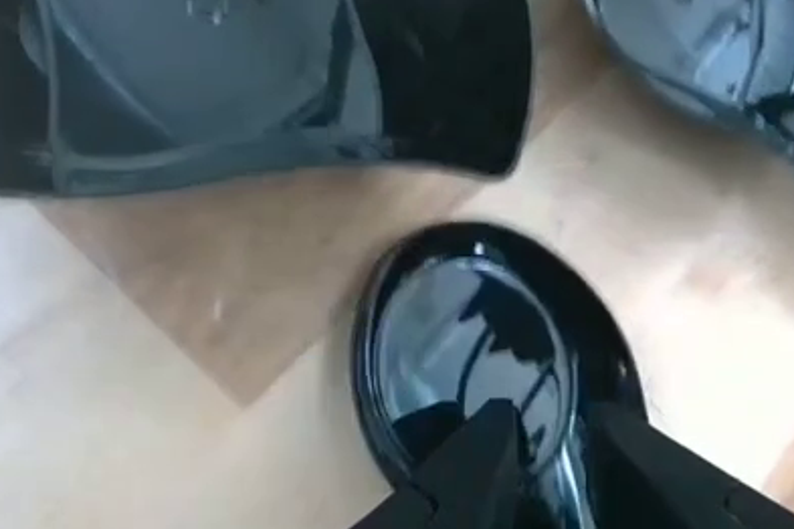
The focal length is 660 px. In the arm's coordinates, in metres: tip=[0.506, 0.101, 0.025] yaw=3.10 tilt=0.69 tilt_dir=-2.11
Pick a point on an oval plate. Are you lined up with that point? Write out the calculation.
Oval plate: pixel (473, 354)
Going straight down, the gripper lands at: (530, 425)
Offset right in the picture ~ -0.010 m
Offset up in the picture ~ 0.012 m
Picture right, in the arm's axes = (cos(yaw), sin(yaw)) = (cos(3.10), sin(3.10)) = (-0.999, 0.042)
Picture up, in the arm's axes = (-sin(yaw), cos(yaw)) = (-0.042, -0.999)
Move = offset right * picture right + offset up * picture up = -0.010 * (-0.999, 0.042) + 0.012 * (-0.042, -0.999) = (0.009, -0.012) m
Target = tip + move = (0.506, 0.101) + (0.009, -0.012) = (0.515, 0.089) m
Distance to move = sqrt(0.009**2 + (-0.012)**2) = 0.015 m
Lined up (within 0.02 m)? 0.015 < 0.02, so yes
